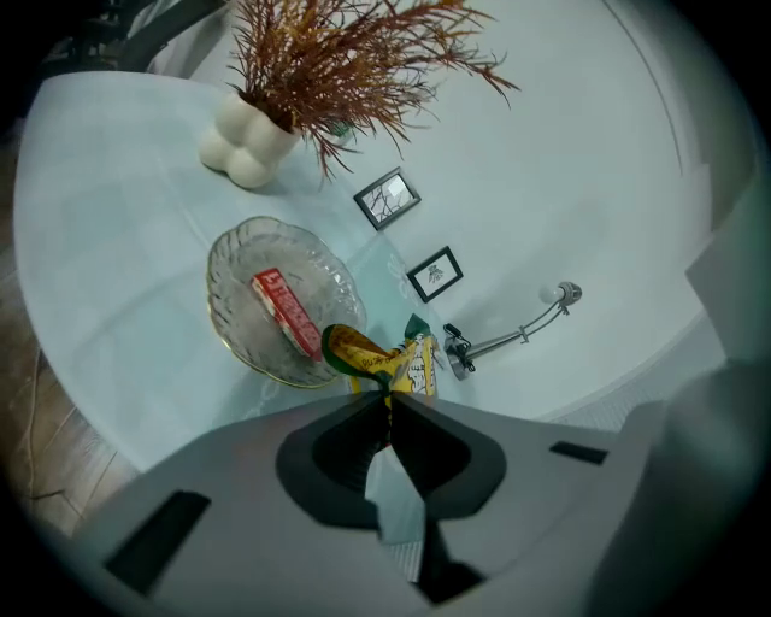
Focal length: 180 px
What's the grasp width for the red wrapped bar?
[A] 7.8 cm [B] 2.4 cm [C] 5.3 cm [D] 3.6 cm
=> B
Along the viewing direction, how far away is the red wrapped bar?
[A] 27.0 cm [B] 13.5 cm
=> B
